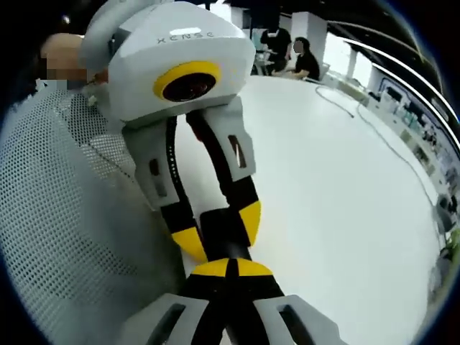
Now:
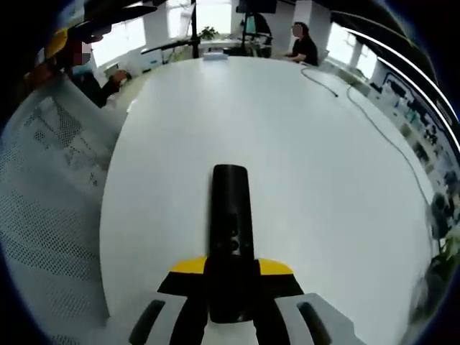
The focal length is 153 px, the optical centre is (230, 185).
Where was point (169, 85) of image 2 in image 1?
hidden
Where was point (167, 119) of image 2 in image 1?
hidden
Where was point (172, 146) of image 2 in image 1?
hidden
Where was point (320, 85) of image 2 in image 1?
[334, 105]
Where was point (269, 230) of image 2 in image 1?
[345, 243]
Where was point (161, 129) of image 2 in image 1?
hidden
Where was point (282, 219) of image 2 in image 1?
[350, 234]
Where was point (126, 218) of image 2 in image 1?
hidden
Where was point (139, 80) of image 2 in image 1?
hidden
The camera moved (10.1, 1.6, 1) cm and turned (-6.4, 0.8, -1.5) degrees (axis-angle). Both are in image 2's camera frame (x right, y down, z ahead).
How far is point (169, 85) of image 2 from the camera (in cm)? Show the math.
Same point in image 1: hidden, so can't triangulate
Depth by eye ≈ 32.0 cm
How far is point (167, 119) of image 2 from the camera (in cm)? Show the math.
Same point in image 1: hidden, so can't triangulate
Depth by eye ≈ 22.7 cm
